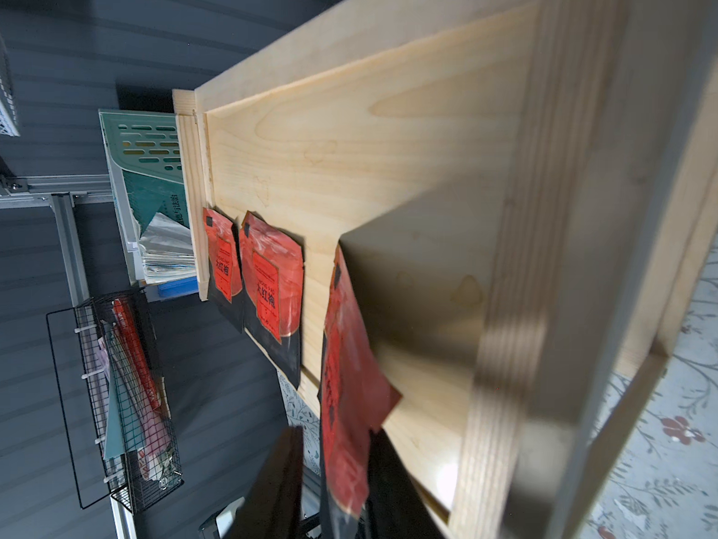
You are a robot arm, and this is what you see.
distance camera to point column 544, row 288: 7 centimeters
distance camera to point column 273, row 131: 16 centimeters
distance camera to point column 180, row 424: 69 centimeters
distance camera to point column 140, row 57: 39 centimeters
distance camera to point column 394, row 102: 10 centimeters
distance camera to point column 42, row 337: 56 centimeters
